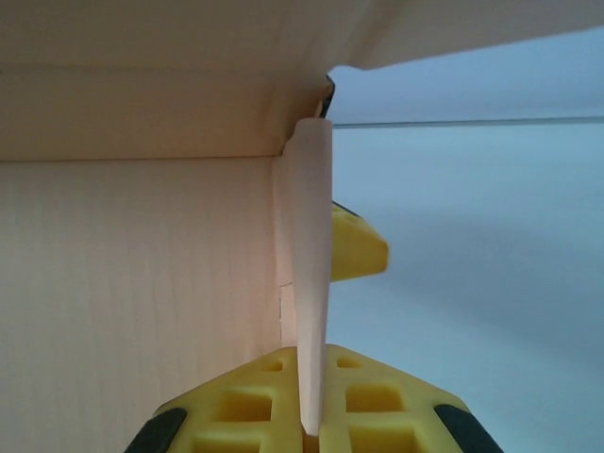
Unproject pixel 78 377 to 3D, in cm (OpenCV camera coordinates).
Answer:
(-6.1, 4.1, 9.9)

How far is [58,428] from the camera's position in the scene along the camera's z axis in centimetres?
9.9

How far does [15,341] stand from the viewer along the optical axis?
9.6 cm

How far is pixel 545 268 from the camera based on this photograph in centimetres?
34.3

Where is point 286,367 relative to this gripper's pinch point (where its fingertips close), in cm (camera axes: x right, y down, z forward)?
(-0.5, -0.5, -1.4)

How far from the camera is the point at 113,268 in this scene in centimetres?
9.8

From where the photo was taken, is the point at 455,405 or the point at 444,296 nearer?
the point at 455,405

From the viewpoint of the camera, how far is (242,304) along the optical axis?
0.335ft

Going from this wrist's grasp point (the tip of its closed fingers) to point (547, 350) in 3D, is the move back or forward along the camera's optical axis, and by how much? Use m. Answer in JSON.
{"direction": "forward", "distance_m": 0.199}

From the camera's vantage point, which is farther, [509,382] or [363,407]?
[509,382]

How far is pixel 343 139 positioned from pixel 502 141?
0.29 meters

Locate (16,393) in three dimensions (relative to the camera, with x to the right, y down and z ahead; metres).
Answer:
(-0.076, 0.044, 0.097)

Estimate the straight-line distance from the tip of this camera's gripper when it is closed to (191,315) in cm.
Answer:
3.5

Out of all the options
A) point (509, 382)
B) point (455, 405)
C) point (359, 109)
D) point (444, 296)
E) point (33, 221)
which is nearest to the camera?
point (455, 405)

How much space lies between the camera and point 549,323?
0.31 meters

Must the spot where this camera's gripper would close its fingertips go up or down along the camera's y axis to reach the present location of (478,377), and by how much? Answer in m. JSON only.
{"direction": "down", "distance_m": 0.089}

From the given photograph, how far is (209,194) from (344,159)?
57.6 cm

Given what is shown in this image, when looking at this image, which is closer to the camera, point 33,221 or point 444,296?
point 33,221

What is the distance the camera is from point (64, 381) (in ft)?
0.32

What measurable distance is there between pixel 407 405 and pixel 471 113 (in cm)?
57.6

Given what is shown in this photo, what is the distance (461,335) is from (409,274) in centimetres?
9.3

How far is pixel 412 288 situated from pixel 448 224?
0.10 metres

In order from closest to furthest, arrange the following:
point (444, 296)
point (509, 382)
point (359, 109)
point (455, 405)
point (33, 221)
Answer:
point (455, 405) < point (33, 221) < point (509, 382) < point (444, 296) < point (359, 109)

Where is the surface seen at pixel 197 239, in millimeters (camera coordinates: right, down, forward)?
(-29, 4, 99)

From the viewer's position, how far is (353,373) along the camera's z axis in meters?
0.08

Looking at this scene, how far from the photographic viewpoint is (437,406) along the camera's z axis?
0.06 metres

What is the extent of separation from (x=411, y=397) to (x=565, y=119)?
53.9cm
